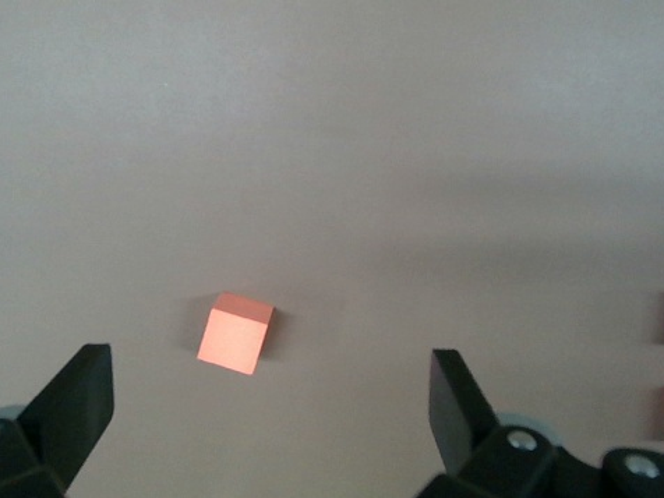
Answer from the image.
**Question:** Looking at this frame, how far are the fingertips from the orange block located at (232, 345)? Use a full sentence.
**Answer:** The Euclidean distance from the gripper fingertips to the orange block located at (232, 345) is 44.2 centimeters.

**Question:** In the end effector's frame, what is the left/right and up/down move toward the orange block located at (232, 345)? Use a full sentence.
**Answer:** In the gripper's own frame, pointing the fingers straight at the orange block located at (232, 345) calls for a shift of 7.0 centimeters to the left and 16.0 centimeters down.

